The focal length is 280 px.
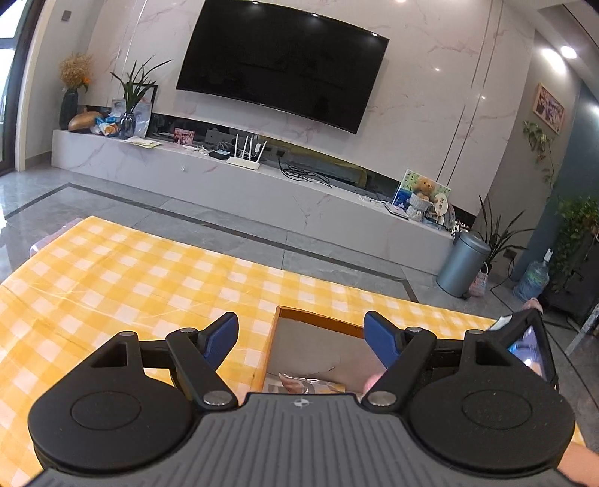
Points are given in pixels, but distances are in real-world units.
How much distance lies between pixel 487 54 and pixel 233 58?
189.6 centimetres

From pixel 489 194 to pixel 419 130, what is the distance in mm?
843

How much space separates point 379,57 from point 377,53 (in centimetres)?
2.8

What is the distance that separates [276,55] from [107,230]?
1.594 m

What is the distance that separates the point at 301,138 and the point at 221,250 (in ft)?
3.181

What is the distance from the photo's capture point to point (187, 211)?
1.637 meters

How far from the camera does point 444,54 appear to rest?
1.454 meters

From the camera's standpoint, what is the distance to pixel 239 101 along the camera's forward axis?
1689mm

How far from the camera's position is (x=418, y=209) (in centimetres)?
184.8

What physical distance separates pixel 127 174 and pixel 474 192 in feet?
8.605

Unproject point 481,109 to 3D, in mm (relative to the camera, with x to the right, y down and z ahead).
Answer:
(1357, -1112, 1612)

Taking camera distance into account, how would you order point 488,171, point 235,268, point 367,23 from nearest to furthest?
1. point 235,268
2. point 367,23
3. point 488,171

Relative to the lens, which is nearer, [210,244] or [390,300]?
[390,300]

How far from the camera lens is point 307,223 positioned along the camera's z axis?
70.90 inches

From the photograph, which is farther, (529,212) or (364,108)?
(529,212)

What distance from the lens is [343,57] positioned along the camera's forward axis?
1.461 meters

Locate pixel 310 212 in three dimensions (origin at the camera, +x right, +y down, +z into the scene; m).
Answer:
(0.054, -0.272, 1.769)

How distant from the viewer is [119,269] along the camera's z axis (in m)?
0.395

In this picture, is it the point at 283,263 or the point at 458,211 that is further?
the point at 458,211

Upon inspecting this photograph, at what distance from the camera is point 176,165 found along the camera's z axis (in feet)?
5.414

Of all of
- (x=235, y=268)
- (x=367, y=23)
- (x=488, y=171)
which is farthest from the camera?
(x=488, y=171)

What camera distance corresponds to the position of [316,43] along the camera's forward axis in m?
1.422

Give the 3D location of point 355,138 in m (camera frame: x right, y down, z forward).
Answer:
(0.363, -0.801, 1.793)
